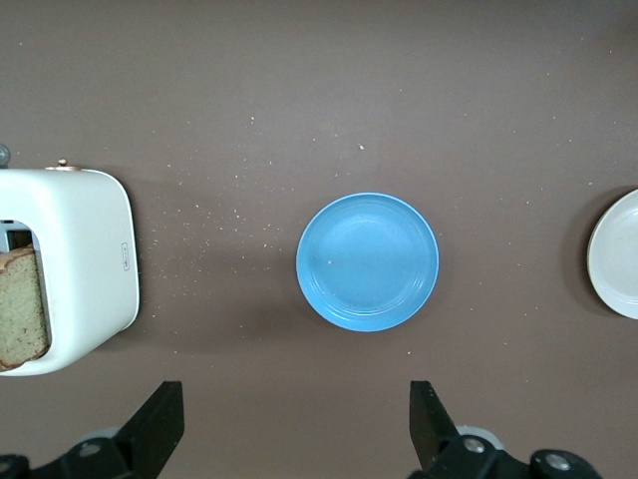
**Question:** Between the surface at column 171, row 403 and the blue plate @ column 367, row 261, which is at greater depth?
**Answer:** The blue plate @ column 367, row 261

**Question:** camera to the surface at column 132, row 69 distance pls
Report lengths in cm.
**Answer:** About 51.8 centimeters

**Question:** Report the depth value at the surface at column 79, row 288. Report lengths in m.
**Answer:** About 0.418 meters

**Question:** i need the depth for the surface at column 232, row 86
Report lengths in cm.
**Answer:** About 52.3 centimeters

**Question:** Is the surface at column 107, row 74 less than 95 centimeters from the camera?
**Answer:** Yes

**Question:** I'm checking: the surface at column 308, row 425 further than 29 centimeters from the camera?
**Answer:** Yes

